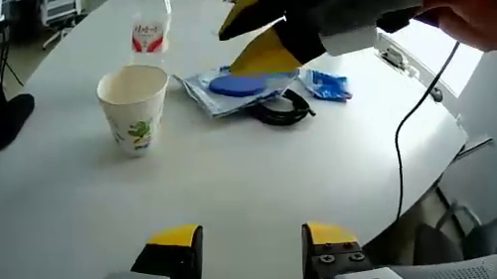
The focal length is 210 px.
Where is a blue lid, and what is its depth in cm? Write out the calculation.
Pixel: (230, 85)
Edge pixels: (210, 83), (265, 88)
Size in the image = sqrt((265 - 210)**2 + (88 - 83)**2) = 55 px
Actual size ~ 8.9 cm
Depth = focal length * actual size / size in the image = 210 * 8.9 / 55 = 34.0 cm
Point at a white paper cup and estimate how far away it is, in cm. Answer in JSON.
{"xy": [130, 93], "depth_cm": 19.8}
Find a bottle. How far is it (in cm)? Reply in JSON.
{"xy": [150, 31], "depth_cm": 22.4}
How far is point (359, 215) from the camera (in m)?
0.230
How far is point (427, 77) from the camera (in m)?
1.677
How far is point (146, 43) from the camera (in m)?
0.233
